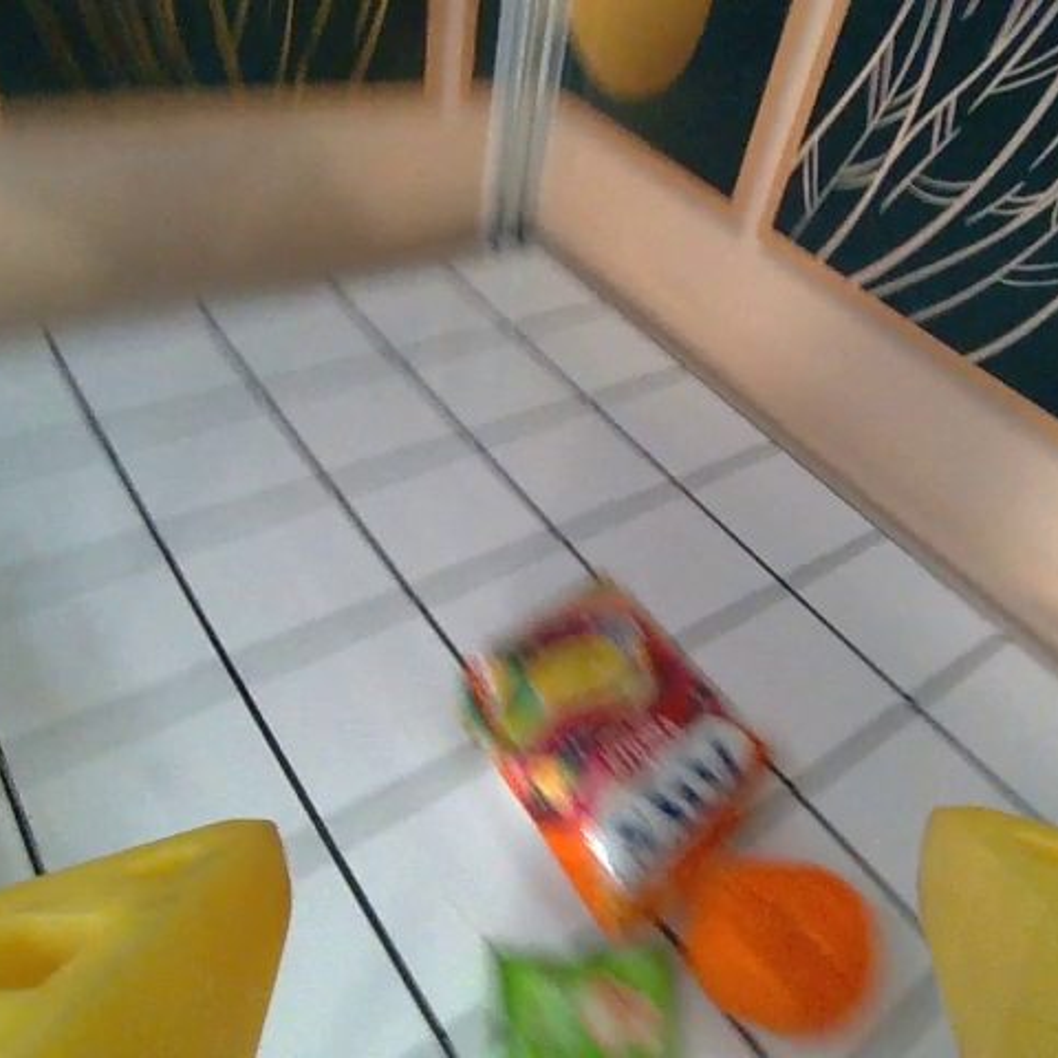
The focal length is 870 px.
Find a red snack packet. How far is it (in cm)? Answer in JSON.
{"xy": [613, 752], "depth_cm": 37.7}
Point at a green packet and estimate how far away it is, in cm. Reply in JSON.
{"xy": [580, 1003], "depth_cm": 32.9}
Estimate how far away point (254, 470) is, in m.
0.521
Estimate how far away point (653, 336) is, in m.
0.706
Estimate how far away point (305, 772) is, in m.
0.392
